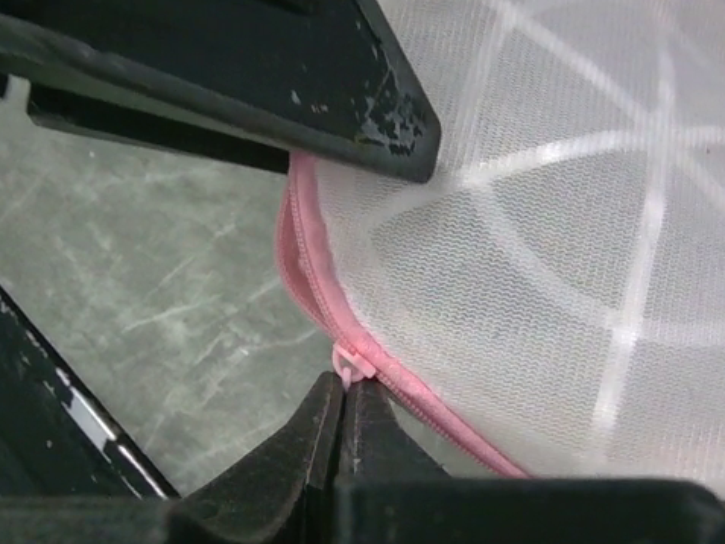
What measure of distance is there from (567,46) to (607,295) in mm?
53

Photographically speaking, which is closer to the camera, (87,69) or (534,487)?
(534,487)

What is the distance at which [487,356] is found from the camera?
0.13 m

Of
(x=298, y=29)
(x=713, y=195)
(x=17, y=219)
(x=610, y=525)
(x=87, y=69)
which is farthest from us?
(x=17, y=219)

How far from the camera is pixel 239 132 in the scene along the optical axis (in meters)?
0.11

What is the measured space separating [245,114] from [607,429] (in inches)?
3.61

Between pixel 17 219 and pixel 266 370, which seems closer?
pixel 266 370

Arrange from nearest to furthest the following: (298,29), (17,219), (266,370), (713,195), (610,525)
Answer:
1. (610,525)
2. (298,29)
3. (713,195)
4. (266,370)
5. (17,219)

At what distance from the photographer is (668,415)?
0.13m

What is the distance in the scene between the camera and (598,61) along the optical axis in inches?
5.48

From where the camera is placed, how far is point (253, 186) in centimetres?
31.0

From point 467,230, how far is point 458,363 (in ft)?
0.09

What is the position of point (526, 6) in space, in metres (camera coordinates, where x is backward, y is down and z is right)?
(-0.144, -0.057, 0.035)

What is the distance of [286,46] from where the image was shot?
113 millimetres

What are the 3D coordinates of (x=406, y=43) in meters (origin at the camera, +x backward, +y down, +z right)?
(-0.143, -0.049, 0.009)

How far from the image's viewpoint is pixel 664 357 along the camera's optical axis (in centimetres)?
12.9

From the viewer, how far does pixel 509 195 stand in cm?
13.2

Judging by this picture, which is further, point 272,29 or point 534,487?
point 272,29

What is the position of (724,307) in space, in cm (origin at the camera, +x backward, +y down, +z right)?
(-13.2, 0.7, 7.4)

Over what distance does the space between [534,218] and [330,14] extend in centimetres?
5.4

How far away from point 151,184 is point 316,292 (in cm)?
21.8

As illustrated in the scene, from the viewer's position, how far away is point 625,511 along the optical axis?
32 millimetres

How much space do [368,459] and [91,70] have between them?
0.07 metres
